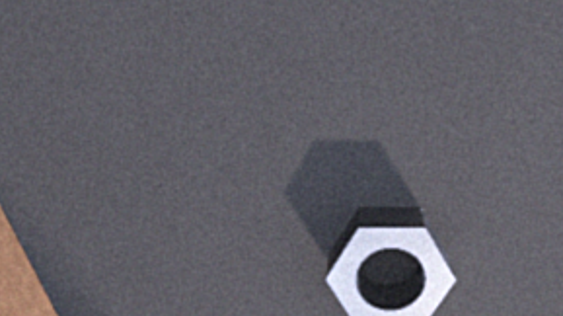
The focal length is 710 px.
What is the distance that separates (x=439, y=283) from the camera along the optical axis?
199mm

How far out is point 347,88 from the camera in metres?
0.203

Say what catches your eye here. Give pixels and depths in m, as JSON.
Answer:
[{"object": "nut", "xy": [396, 297], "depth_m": 0.210}]

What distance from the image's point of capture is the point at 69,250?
22.6cm

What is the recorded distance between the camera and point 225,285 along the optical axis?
8.85 inches

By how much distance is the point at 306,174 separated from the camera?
21.1cm

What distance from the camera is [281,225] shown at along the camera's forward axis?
217 millimetres
